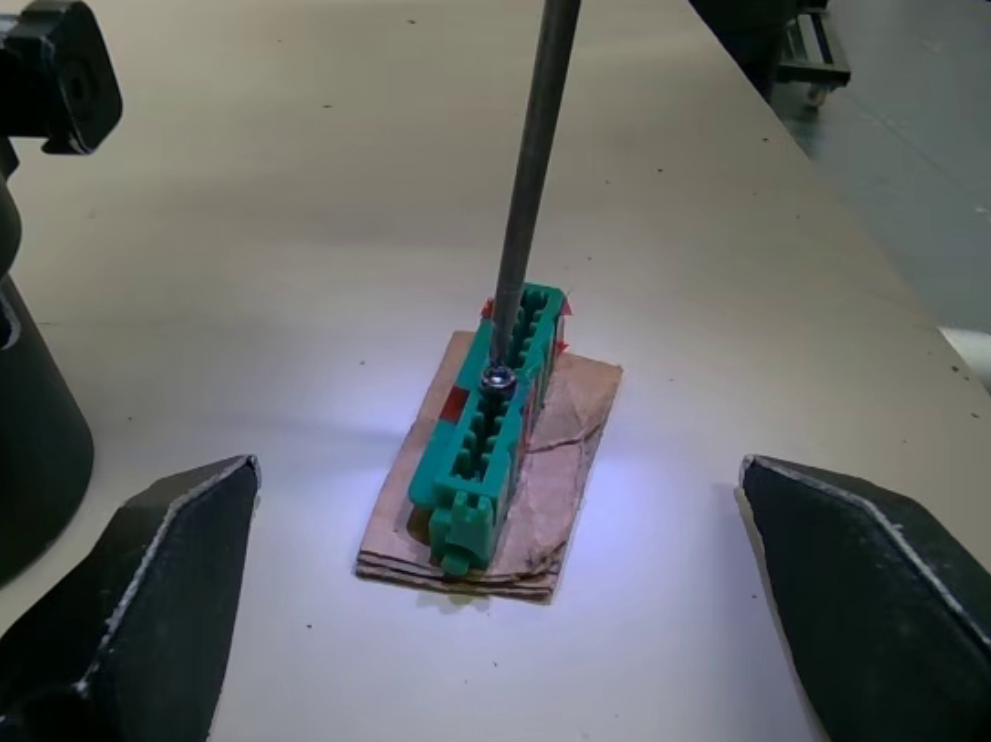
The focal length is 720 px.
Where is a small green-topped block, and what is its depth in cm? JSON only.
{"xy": [464, 482], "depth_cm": 9.0}
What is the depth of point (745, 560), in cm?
10.2
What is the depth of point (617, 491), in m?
0.11
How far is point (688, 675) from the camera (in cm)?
9.0
